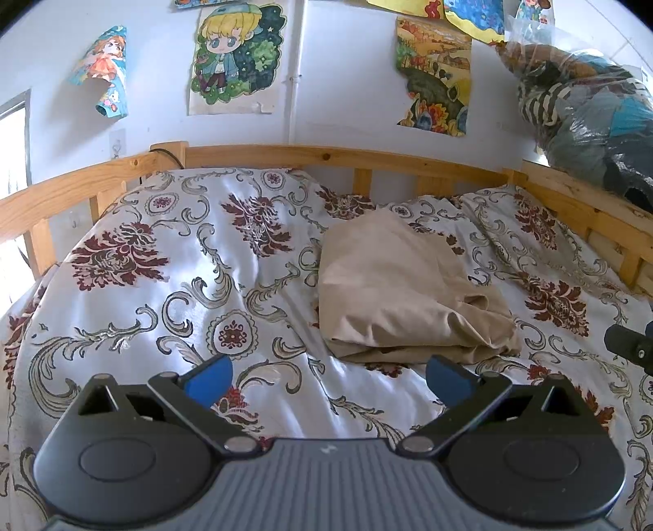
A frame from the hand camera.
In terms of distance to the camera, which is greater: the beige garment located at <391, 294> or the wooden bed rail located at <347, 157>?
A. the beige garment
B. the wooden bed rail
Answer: B
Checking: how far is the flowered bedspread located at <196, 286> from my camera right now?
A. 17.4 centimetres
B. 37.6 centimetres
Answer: B
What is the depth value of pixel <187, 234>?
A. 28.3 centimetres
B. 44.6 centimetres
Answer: B
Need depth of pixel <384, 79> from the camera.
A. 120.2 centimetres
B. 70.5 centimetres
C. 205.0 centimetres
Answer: B
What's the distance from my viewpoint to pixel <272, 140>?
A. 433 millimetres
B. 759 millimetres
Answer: B
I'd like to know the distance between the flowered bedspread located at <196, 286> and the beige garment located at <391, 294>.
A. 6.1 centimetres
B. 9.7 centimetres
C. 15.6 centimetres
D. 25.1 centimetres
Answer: D
